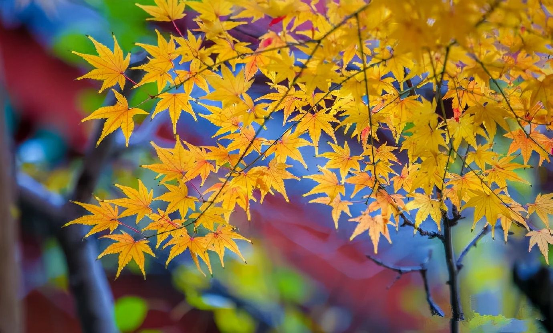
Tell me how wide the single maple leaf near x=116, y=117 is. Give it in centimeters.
around 6.0 cm
